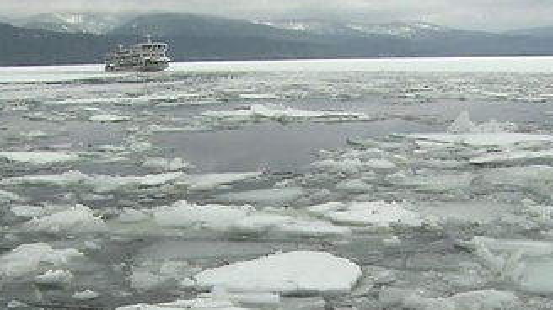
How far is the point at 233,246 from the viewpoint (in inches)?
204

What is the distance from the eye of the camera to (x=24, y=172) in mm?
8426

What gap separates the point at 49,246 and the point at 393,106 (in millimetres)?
14896

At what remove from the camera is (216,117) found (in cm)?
1584

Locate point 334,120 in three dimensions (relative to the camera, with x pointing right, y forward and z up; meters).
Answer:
(1.24, 14.97, 0.75)

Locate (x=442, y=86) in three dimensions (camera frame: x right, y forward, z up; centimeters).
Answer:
(689, 2918, 285)

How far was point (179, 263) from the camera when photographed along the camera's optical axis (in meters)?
4.72

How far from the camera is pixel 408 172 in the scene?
8.23 m

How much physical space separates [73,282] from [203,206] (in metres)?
1.98

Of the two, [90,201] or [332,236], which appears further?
[90,201]

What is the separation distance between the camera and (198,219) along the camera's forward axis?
5.77 meters

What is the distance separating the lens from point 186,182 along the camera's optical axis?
25.0 feet

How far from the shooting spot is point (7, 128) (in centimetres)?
1386

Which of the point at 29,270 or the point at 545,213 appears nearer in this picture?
the point at 29,270

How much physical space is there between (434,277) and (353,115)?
459 inches

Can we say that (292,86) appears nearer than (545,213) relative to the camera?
No

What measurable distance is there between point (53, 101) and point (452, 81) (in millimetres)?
19426

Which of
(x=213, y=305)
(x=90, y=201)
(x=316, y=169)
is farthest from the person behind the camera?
(x=316, y=169)

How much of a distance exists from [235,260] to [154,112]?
1377 centimetres

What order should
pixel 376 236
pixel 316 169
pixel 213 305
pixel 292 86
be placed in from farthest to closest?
1. pixel 292 86
2. pixel 316 169
3. pixel 376 236
4. pixel 213 305

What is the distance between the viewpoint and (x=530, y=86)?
91.4 feet

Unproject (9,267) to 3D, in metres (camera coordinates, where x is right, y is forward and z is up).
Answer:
(-1.82, 4.57, -0.76)

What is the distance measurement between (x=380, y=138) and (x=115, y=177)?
203 inches
